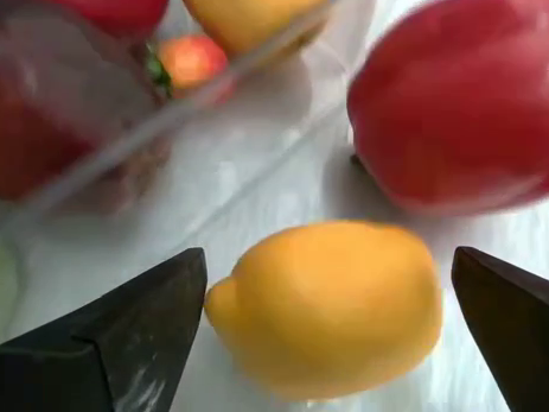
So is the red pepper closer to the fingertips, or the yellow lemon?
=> The nearer one: the yellow lemon.
